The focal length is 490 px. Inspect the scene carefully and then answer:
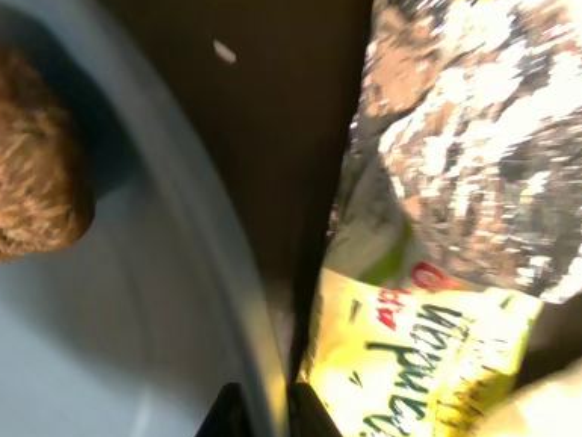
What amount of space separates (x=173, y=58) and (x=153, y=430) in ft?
0.314

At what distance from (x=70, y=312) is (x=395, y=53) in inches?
3.99

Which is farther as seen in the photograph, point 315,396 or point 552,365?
point 552,365

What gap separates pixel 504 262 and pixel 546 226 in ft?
0.038

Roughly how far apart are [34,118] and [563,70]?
0.352 ft

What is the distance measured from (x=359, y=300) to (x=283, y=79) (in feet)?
0.180

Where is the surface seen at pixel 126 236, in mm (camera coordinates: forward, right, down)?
(119, -41, 4)

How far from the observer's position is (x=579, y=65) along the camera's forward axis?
0.101 metres

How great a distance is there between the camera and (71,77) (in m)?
0.114

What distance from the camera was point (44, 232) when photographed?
0.099 meters

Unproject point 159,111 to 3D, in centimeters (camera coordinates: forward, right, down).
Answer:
(11.7, -3.2, -2.6)

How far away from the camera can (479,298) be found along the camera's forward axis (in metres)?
0.113

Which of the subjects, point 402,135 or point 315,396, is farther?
point 402,135

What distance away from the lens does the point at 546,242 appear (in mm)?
108

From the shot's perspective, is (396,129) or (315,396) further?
(396,129)

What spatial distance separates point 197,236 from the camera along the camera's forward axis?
4.65 inches

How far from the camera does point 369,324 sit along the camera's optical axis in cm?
11.7

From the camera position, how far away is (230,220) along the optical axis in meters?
0.121

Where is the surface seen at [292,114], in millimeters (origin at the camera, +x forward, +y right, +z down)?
(118, 0, -25)

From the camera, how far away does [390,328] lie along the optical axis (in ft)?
0.381

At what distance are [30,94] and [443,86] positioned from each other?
8.7cm
